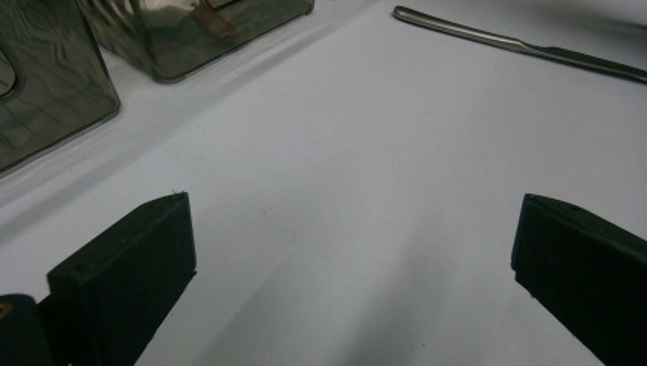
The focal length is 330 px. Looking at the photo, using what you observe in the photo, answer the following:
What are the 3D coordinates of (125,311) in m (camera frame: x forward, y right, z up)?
(0.061, -0.037, -0.024)

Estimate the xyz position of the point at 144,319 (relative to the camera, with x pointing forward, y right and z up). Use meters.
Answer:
(0.067, -0.036, -0.028)

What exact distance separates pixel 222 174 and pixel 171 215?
0.08 metres

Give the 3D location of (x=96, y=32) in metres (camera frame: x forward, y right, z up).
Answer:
(0.199, -0.138, 0.091)

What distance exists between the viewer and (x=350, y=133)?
18.6 centimetres

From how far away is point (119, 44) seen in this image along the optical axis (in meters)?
0.19

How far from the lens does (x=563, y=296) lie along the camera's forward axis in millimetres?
72

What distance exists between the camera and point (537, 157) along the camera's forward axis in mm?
194

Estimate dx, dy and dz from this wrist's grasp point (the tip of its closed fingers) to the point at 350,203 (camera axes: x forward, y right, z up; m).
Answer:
(0.043, 0.003, -0.002)

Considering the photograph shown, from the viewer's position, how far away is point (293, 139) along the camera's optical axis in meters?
0.18

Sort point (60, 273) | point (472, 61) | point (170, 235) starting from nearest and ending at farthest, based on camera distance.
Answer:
point (60, 273) → point (170, 235) → point (472, 61)

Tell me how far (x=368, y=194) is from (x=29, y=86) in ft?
0.49

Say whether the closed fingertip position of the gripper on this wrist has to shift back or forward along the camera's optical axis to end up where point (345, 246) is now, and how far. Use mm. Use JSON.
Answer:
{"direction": "forward", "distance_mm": 29}

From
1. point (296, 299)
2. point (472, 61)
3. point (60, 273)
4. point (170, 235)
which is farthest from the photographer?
point (472, 61)

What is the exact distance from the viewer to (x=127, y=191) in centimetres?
14.5

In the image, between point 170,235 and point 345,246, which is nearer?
point 170,235

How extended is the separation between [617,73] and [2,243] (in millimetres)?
401

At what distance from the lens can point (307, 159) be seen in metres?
0.17

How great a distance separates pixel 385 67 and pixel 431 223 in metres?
0.13

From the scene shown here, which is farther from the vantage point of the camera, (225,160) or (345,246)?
(225,160)

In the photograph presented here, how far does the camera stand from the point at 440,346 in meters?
0.12

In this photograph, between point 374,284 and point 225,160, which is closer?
point 374,284

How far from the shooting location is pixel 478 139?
0.20 metres

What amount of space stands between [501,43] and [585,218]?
9.94 inches

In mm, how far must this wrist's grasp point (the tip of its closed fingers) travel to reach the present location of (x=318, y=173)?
55

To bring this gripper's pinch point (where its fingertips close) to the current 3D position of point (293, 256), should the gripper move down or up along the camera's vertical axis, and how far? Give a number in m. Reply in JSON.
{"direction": "down", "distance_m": 0.023}

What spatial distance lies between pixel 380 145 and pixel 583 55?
0.22m
